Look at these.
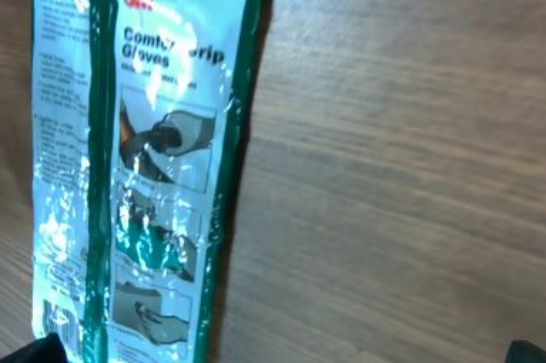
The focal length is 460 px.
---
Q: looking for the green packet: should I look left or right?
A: left
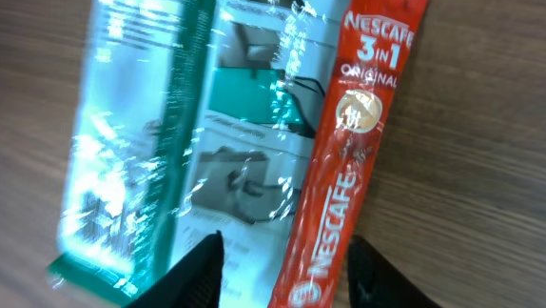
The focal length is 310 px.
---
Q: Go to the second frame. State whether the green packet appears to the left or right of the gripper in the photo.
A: left
